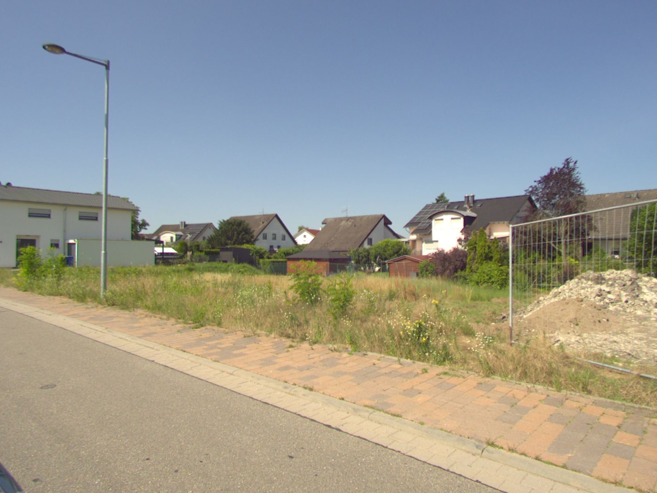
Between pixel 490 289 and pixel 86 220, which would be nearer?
pixel 490 289

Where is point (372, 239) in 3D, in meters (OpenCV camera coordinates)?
(7.07, -1.05, 69.97)

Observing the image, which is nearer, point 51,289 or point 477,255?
point 51,289

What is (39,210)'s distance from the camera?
125 ft

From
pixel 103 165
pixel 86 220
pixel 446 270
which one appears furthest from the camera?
pixel 86 220

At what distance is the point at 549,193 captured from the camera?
31.1 meters

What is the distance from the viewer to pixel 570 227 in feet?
101

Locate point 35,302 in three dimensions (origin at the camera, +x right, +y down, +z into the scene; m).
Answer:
(-8.45, 1.56, 12.54)

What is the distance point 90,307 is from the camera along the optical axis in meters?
10.7

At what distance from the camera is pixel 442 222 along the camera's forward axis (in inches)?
2294

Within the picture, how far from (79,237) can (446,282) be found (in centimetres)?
3321

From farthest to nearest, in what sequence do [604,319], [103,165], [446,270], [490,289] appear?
[446,270], [490,289], [103,165], [604,319]

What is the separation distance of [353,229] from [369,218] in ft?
11.1

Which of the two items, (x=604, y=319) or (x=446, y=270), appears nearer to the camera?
(x=604, y=319)

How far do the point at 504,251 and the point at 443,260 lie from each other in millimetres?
7100

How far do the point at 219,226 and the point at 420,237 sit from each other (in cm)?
3426

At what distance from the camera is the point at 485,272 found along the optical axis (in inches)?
1227

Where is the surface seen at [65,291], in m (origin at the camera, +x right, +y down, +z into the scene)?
(-7.98, 1.33, 13.19)

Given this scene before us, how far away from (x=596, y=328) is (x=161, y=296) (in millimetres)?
10266

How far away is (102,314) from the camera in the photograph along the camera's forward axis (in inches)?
387

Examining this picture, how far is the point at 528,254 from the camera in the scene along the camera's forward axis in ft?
114

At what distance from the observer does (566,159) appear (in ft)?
100

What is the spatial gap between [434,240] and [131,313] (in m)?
52.7
